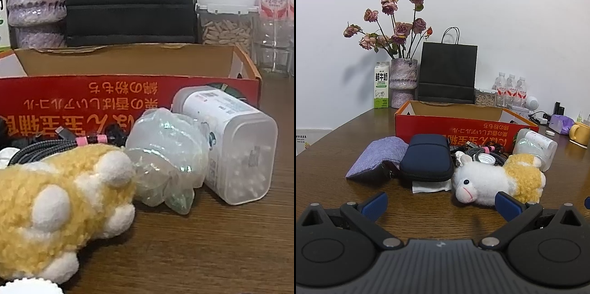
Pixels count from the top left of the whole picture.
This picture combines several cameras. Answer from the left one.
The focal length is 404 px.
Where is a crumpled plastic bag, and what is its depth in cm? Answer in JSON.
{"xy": [166, 156], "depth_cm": 24.2}
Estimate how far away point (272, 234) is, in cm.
24.3
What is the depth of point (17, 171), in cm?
20.1
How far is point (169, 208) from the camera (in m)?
0.28
